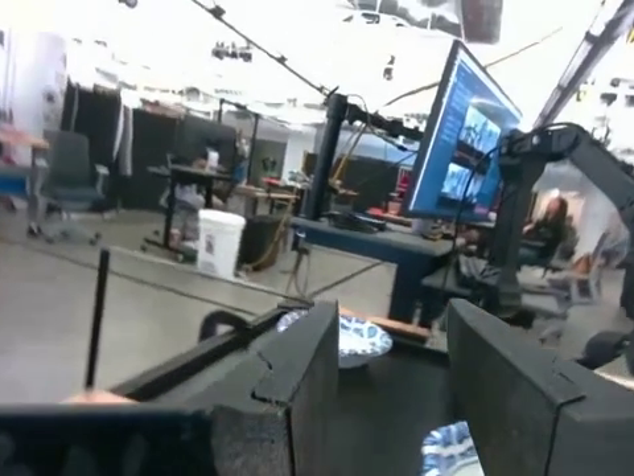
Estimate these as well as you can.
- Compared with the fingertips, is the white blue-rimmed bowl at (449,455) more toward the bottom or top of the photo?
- bottom
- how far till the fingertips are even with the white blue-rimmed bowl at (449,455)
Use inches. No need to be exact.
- 9 inches
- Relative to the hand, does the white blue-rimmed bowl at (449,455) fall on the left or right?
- right
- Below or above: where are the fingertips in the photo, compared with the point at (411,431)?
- above
